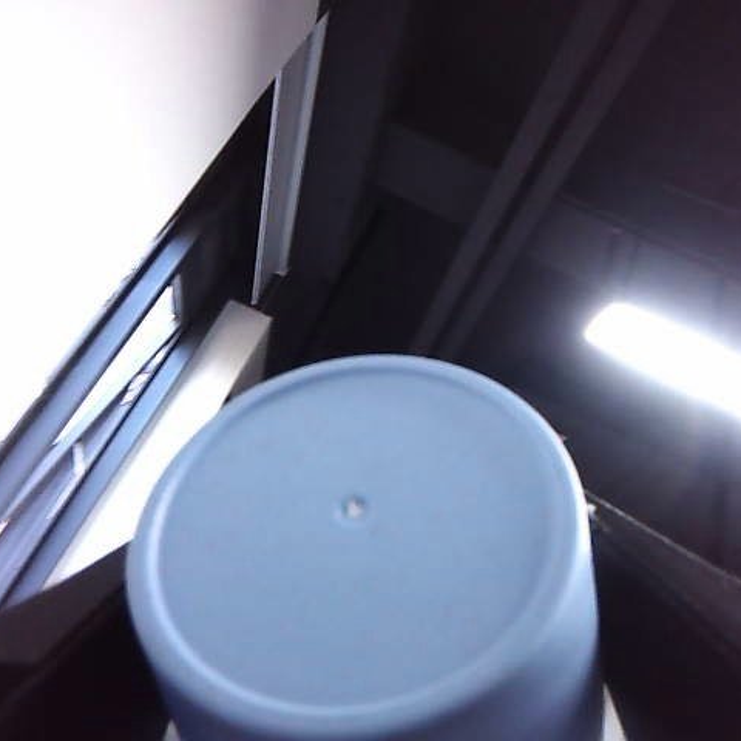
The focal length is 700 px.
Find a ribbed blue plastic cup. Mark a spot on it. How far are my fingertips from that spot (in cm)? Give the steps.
Where the fingertips would meet: at (389, 513), depth ≈ 13.3 cm
Ribbed blue plastic cup: at (358, 556), depth ≈ 8.5 cm
Forward = object depth - fingertip depth = 8.5 - 13.3 = -4.8 cm
Right of the fingertips ≈ -0.4 cm
Down from the fingertips ≈ -0.4 cm
Distance = √(forward² + right² + down²) = √((-4.8)² + (-0.4)² + (-0.4)²) = 4.8 cm
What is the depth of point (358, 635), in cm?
7.8
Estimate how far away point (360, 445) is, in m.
0.096
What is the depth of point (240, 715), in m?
0.073
